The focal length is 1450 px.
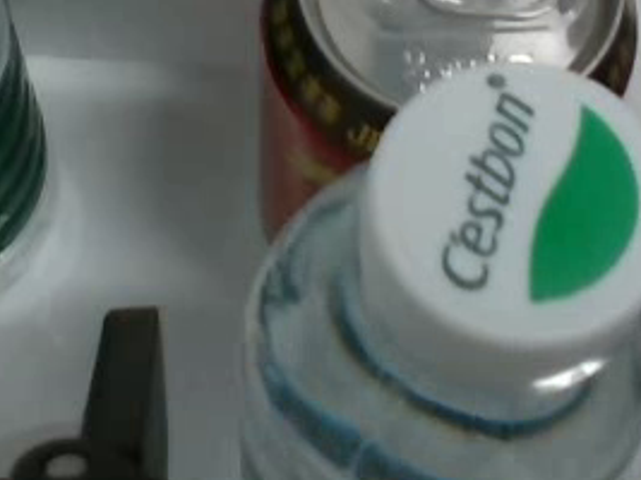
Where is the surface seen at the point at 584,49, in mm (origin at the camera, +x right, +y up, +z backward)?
(42, 31, -233)

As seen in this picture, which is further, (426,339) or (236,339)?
(236,339)

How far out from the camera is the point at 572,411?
0.548 feet

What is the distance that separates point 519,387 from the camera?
0.152m

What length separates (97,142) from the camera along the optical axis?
0.344m

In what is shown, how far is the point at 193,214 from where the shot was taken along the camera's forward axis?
0.339 meters

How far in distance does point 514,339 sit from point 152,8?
19.9 centimetres

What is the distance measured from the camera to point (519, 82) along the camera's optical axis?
0.151 meters

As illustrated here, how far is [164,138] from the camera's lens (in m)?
0.345

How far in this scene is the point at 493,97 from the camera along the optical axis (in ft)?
0.492

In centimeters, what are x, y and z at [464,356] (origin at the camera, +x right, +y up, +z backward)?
(1.4, -1.2, -14.7)

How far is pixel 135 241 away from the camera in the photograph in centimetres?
33.6

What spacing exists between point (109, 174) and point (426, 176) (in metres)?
0.204

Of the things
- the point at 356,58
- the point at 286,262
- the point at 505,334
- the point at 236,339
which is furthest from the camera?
the point at 236,339

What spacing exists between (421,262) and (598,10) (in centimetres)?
10.5

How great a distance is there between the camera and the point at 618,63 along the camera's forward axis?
0.780 feet

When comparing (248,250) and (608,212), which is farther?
(248,250)

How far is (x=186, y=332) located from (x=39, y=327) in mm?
33

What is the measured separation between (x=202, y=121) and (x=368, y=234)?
0.670ft

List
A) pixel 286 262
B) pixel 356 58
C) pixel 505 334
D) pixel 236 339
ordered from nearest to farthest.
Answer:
pixel 505 334 → pixel 286 262 → pixel 356 58 → pixel 236 339

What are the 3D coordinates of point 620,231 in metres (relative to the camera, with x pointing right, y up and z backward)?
(0.029, 0.001, -0.145)

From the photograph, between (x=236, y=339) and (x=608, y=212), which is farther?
(x=236, y=339)
